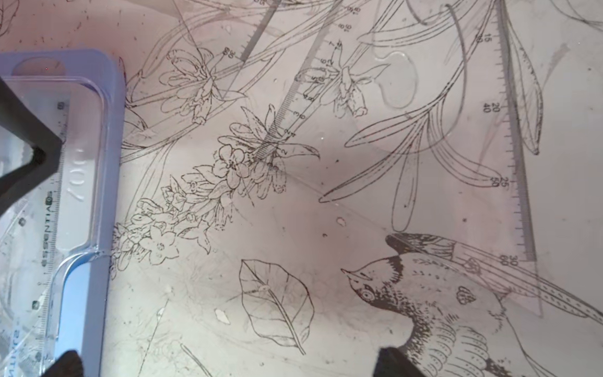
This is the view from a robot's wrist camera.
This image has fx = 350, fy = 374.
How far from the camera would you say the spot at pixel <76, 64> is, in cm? 17.6 centimetres
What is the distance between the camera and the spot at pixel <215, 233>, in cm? 18.5 centimetres
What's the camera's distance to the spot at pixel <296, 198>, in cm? 18.7 centimetres
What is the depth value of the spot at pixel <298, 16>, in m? 0.196 metres
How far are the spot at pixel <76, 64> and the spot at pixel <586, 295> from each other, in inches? 10.6 inches
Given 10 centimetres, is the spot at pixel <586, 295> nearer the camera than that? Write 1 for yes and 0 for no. 0
